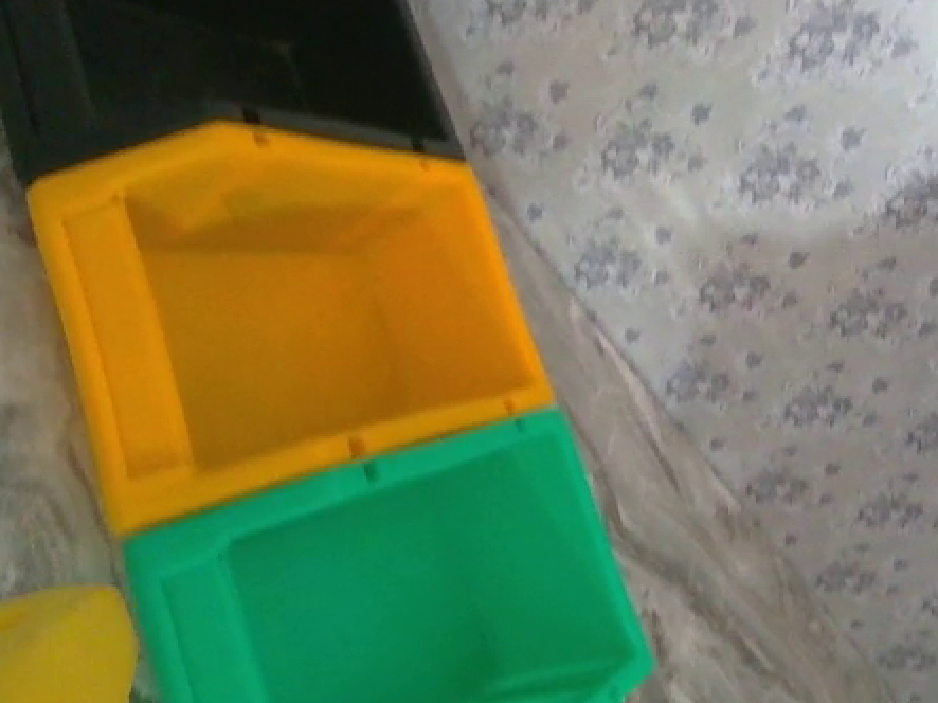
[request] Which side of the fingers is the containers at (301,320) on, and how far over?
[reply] left by 4.3 inches
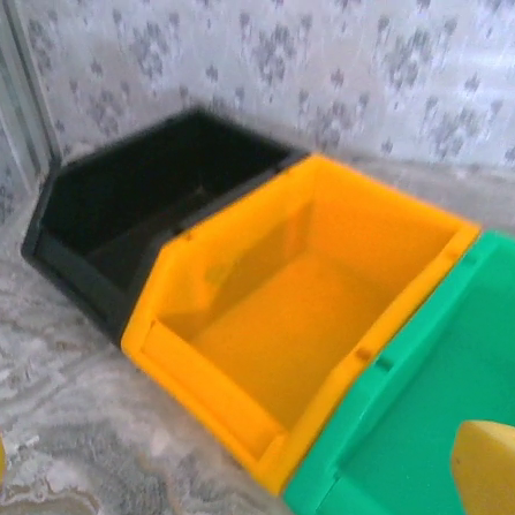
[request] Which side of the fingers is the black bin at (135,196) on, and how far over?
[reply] left by 2.9 inches
